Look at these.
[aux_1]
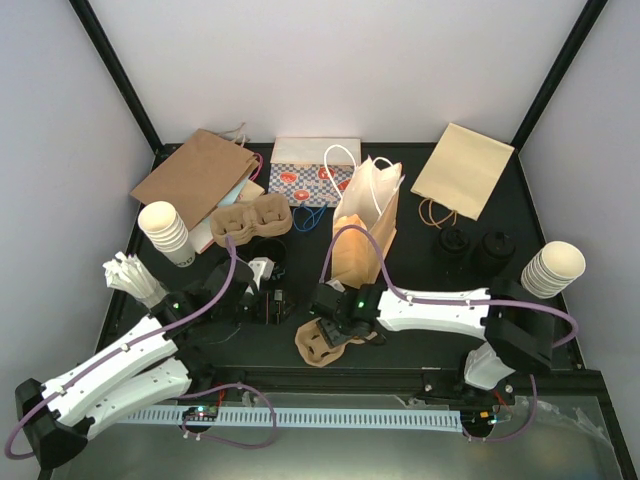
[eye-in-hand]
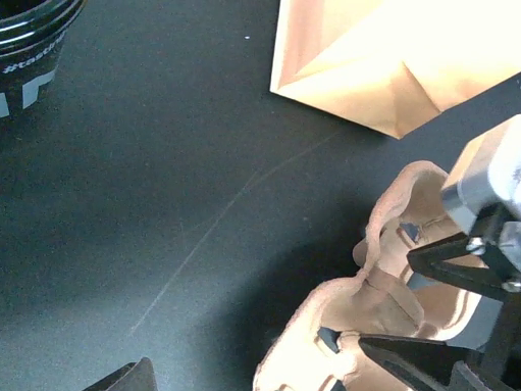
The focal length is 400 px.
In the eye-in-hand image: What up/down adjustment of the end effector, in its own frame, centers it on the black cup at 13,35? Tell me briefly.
Should be 7.7 centimetres up.
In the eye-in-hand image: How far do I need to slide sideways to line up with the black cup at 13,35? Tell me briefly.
That's 7.8 centimetres left.
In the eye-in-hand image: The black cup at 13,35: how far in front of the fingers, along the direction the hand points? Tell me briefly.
Around 4.6 centimetres to go.
